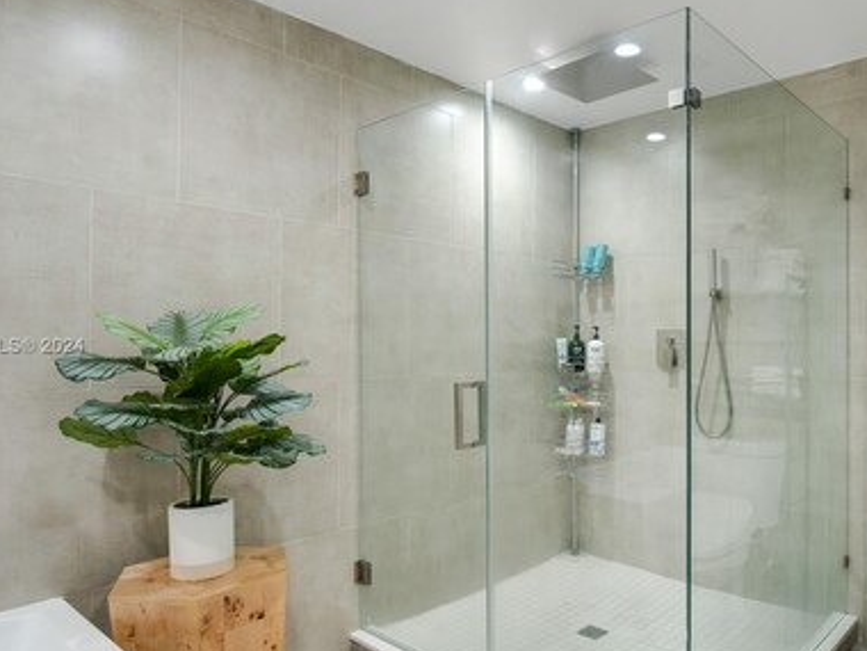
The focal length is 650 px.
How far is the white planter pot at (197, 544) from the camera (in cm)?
181.1
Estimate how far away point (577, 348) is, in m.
2.418
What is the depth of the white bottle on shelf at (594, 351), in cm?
236.5
